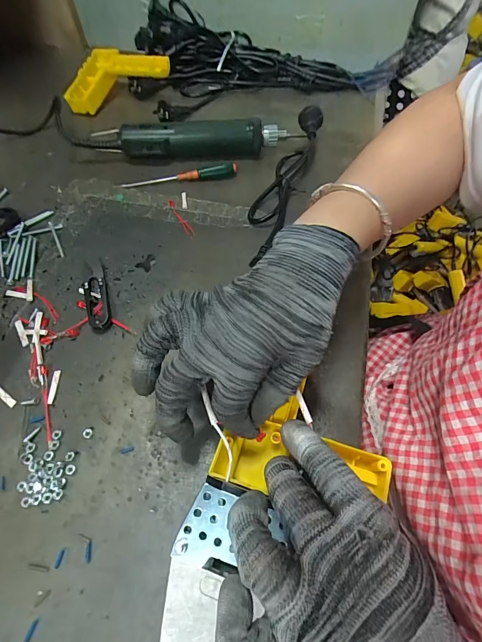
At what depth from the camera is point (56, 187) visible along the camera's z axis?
0.433 meters

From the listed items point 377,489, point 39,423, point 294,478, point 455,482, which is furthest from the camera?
point 39,423

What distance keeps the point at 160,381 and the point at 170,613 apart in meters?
0.133

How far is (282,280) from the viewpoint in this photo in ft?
0.673

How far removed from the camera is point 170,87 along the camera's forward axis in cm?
57.0

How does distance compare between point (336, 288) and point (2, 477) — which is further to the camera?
point (2, 477)

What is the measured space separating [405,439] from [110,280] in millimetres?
312

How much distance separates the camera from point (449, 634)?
163 millimetres

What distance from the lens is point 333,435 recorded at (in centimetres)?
27.1

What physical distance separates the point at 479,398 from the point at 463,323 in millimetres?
72

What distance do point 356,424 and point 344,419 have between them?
0.011m

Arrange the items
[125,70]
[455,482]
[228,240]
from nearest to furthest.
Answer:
1. [455,482]
2. [228,240]
3. [125,70]

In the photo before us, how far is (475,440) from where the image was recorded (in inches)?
7.90

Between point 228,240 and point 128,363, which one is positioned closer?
point 128,363

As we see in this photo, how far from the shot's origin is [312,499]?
175 millimetres

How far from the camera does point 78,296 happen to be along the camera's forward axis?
13.37 inches

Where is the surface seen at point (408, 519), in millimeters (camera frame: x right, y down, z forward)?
(120, 142, 241)

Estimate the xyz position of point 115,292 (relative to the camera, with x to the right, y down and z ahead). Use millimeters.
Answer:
(-128, -29, 344)

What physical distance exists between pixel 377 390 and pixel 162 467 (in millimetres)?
220

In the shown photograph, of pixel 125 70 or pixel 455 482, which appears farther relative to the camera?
pixel 125 70

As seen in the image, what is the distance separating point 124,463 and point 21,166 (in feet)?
1.416

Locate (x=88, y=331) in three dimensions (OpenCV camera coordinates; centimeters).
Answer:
(-14.4, 1.0, 31.8)

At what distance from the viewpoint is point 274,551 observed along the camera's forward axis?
14.9cm
